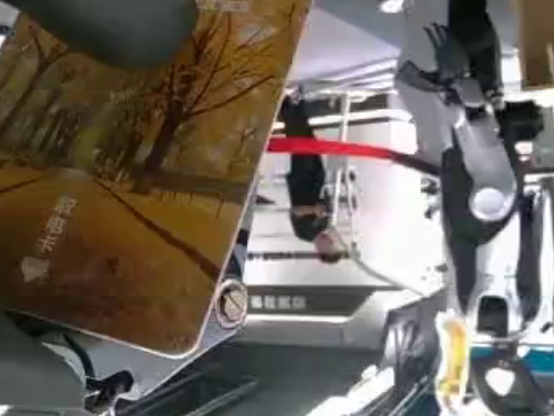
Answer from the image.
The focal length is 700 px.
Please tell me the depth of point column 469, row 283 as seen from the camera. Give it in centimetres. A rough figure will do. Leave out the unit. 190
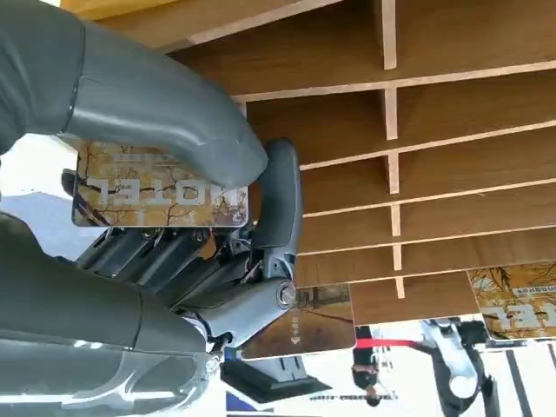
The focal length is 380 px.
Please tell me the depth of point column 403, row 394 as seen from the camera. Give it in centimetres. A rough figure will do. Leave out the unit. 680
